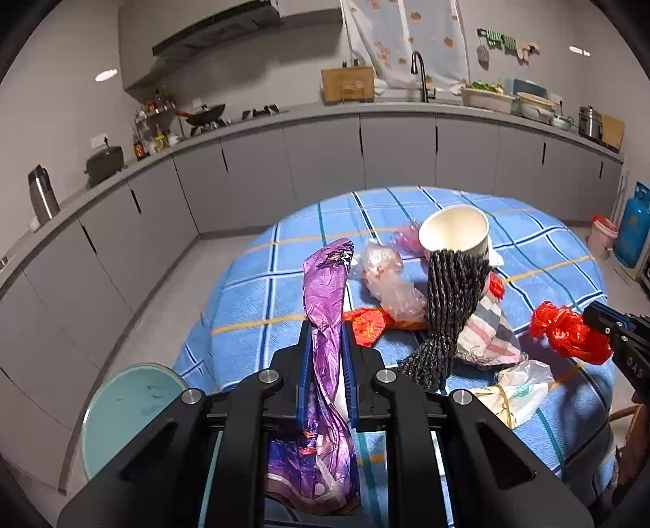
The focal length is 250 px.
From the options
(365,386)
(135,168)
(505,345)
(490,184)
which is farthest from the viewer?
(490,184)

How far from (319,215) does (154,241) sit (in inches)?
52.86

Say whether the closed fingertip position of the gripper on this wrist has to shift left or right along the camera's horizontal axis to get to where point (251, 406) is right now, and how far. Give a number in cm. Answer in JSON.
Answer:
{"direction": "left", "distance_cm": 2.1}

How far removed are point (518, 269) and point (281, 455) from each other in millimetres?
368

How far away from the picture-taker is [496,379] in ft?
0.54

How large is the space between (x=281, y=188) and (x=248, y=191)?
23.0 cm

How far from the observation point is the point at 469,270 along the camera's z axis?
172 mm

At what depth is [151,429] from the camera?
0.151 feet

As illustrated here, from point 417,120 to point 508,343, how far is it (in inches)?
53.14

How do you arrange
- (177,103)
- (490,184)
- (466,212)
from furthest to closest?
(177,103) > (490,184) > (466,212)

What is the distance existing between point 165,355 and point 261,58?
2.09 meters

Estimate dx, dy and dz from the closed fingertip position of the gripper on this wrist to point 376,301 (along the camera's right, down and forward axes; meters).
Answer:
(0.060, 0.006, 0.154)

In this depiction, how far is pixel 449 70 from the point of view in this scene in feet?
4.33

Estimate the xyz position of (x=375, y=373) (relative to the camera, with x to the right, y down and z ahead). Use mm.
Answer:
(17, 36, 78)

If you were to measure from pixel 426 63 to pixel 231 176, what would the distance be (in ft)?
5.57

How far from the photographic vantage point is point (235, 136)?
1295 mm

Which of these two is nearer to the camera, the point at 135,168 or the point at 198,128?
the point at 135,168

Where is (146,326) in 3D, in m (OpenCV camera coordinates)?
(-1.012, 0.339, 1.128)

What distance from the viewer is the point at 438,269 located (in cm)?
18.9

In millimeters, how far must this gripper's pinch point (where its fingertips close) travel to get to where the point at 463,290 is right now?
118

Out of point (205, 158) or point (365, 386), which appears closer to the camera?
point (365, 386)

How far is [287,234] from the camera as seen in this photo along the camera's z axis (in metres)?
0.42

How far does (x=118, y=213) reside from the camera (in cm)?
98.1

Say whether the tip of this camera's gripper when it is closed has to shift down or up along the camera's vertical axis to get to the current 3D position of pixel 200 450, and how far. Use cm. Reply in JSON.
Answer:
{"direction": "down", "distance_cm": 1.7}

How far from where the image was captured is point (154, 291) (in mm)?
1293

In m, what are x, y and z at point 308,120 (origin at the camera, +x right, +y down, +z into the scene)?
(-0.090, -0.809, 1.216)

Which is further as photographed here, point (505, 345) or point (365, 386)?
point (505, 345)
